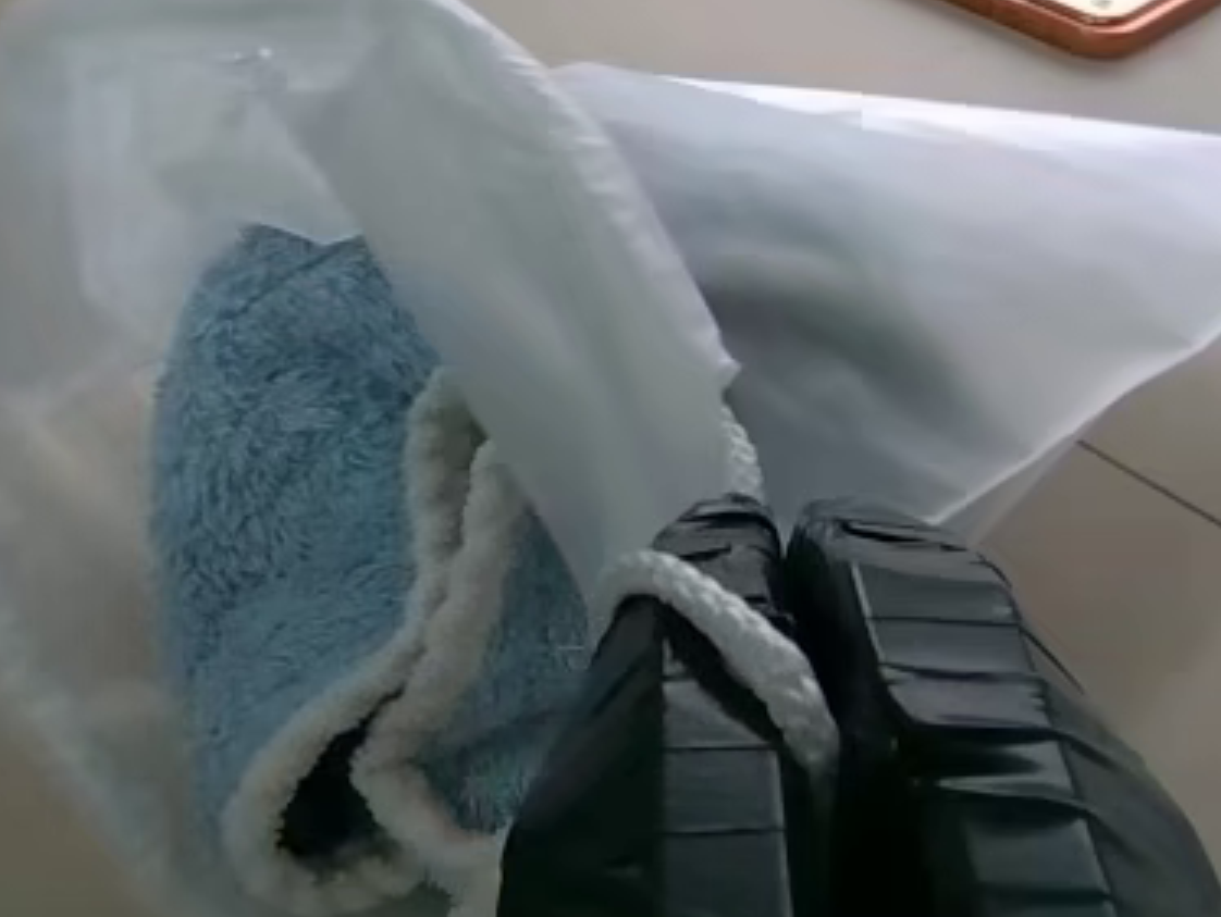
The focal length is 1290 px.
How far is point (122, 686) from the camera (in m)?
0.192
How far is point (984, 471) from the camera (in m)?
0.207
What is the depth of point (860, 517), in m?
0.084
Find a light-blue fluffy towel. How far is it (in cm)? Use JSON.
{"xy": [373, 624], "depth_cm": 15.0}
